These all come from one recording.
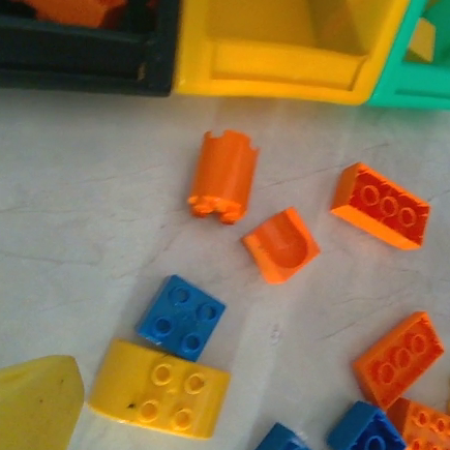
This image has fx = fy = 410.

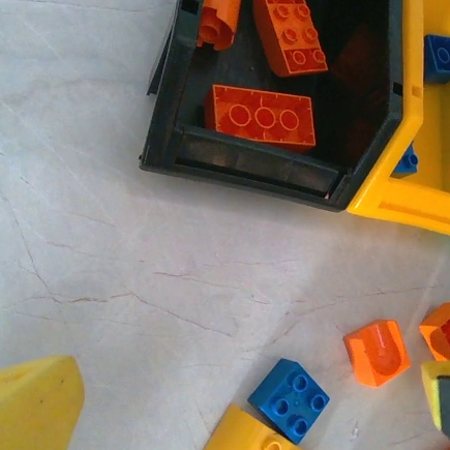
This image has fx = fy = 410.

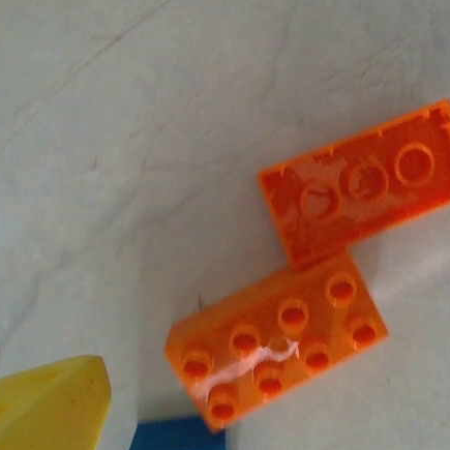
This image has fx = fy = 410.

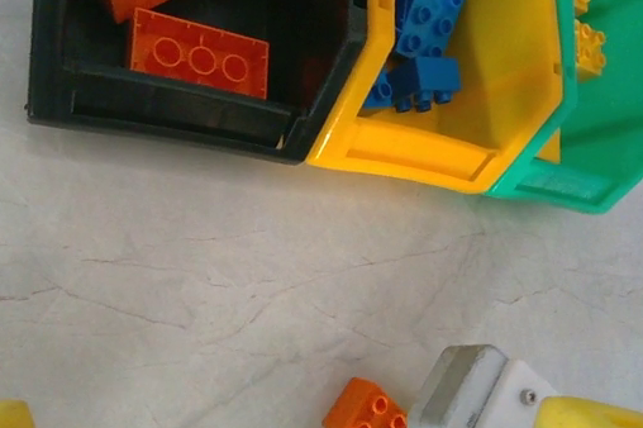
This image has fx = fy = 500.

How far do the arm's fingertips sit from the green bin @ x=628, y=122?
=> 34.5 centimeters
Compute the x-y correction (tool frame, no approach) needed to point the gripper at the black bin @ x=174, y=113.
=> Left: 4.3 centimeters / up: 2.9 centimeters
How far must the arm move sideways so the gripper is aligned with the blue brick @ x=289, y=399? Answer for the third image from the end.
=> Right: 0.4 centimeters
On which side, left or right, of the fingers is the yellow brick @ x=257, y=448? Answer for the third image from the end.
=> Left
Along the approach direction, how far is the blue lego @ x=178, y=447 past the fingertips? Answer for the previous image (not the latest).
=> 1.6 centimeters
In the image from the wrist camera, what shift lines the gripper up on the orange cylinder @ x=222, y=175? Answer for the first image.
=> Left: 3.0 centimeters / up: 0.4 centimeters
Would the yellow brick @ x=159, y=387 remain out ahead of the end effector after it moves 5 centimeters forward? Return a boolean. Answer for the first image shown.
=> True
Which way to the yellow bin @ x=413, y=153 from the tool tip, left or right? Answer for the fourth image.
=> Right
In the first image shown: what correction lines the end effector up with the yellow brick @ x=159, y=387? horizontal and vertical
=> Left: 5.6 centimeters / down: 7.6 centimeters
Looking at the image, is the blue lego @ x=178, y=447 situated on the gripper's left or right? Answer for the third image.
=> Left
